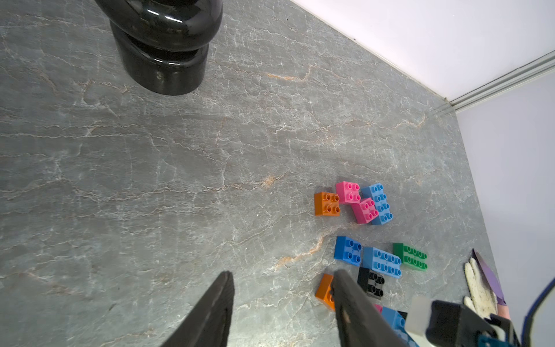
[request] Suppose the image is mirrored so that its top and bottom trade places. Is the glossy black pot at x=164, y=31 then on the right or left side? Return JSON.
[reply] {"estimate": "left"}
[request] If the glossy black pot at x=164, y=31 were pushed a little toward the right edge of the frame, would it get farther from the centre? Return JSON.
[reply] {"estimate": "no"}
